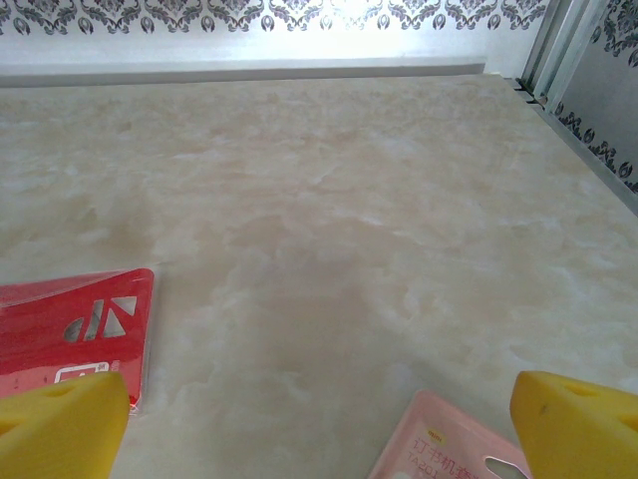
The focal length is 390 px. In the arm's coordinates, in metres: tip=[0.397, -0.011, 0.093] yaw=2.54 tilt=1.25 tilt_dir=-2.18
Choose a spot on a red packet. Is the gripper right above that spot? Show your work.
Red packet: pixel (75, 329)
Spot straight below the gripper: below the picture
Offset right in the picture ≈ -0.118 m
Offset up in the picture ≈ 0.064 m
Picture right, in the arm's axes = (cos(yaw), sin(yaw)) = (cos(2.54), sin(2.54)) = (-0.824, 0.566)
Picture up, in the arm's axes = (-sin(yaw), cos(yaw)) = (-0.566, -0.824)
Move = offset right × picture right + offset up × picture up = -0.118 × (-0.824, 0.566) + 0.064 × (-0.566, -0.824) = (0.061, -0.120) m
Goal = tip + move = (0.397, -0.011) + (0.061, -0.120) = (0.458, -0.131) m
Length of the move = √(0.061² + (-0.120)²) = 0.135 m
Lined up (within 0.02 m)? 0.135 ≥ 0.02, so no
